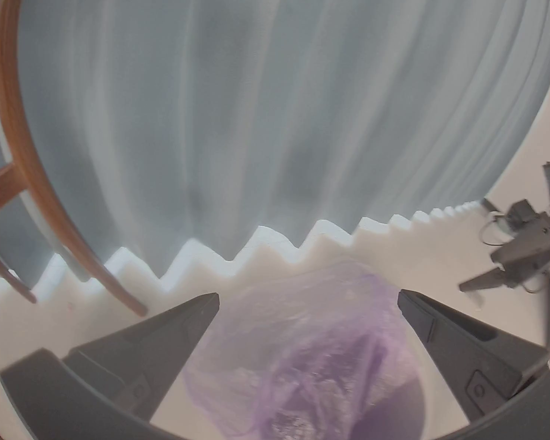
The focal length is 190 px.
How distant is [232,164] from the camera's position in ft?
0.976

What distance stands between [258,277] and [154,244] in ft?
0.875

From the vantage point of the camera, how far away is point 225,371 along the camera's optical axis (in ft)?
1.121

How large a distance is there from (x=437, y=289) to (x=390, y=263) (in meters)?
0.222

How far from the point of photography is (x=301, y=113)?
0.339 meters

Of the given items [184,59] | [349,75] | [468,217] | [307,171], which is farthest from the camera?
[468,217]

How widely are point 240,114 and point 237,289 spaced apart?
0.400 metres

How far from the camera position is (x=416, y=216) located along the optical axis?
2.765ft

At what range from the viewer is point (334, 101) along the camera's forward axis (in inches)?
11.91

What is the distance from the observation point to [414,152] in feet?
1.538

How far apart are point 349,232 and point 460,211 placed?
1.061 meters

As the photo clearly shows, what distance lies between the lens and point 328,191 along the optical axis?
41.7 cm

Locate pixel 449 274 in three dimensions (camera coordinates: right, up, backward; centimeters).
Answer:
(71.9, -25.3, -60.0)

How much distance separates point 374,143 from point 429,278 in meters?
0.563

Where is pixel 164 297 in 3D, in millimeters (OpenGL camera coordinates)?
(-266, -186, -425)

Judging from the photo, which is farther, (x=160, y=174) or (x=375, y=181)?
(x=375, y=181)

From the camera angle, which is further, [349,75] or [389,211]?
[389,211]

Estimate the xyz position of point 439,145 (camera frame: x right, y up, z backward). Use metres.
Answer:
(0.539, 0.239, -0.466)

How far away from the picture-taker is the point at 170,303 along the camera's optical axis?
421 mm

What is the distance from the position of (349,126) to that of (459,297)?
0.790m

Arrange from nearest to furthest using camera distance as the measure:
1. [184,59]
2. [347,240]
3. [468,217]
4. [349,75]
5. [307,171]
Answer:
[184,59] < [349,75] < [307,171] < [347,240] < [468,217]

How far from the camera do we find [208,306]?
0.287 feet

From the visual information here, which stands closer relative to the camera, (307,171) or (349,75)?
(349,75)
